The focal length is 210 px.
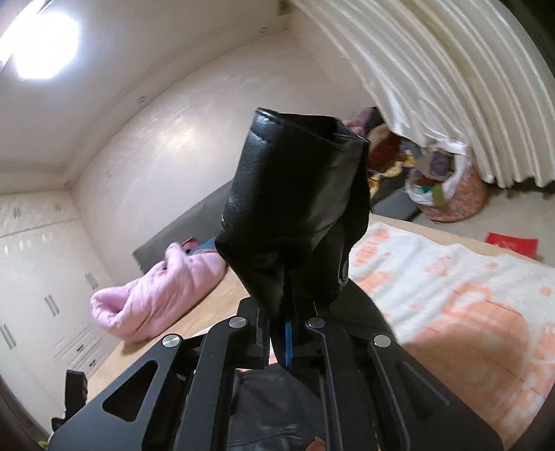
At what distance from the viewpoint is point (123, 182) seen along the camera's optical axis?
2138mm

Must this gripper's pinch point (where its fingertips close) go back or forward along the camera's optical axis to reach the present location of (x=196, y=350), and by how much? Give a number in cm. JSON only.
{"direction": "back", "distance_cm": 6.4}

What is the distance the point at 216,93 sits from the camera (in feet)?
6.744

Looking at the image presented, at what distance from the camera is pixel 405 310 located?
0.949 ft

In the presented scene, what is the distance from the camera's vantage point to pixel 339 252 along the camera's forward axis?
3.53 inches

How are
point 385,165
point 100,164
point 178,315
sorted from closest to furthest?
1. point 178,315
2. point 385,165
3. point 100,164

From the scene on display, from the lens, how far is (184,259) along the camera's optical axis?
1.162 meters

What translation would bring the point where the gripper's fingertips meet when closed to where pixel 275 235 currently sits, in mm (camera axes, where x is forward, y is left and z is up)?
(-64, 1, 34)

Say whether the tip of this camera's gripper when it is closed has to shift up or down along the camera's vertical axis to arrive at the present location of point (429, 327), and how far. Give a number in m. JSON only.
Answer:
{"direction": "down", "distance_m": 0.110}

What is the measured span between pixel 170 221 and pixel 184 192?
37.7 centimetres

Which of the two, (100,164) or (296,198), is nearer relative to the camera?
(296,198)

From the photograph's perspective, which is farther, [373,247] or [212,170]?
[212,170]

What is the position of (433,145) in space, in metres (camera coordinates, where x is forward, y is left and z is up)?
(1.081, -1.080, 0.562)

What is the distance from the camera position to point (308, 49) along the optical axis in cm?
200.3

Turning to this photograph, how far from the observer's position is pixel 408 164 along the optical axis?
4.420 feet

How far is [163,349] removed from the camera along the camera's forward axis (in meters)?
0.057

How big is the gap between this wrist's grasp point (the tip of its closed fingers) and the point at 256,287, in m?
0.056

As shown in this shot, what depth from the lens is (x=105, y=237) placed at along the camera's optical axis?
2.218 metres

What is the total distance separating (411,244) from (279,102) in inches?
88.35

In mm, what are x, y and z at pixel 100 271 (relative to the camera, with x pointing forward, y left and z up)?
(2143, 2435, -608)

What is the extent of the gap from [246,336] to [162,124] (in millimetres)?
2728

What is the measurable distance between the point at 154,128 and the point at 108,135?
0.710 metres

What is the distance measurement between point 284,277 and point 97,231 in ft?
10.738

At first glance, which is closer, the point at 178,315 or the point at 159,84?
the point at 178,315

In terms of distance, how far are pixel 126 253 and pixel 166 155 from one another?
1.361 metres

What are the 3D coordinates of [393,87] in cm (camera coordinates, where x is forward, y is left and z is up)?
(117.5, -90.0, 106.9)

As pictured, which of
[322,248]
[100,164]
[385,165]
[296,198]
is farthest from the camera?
[100,164]
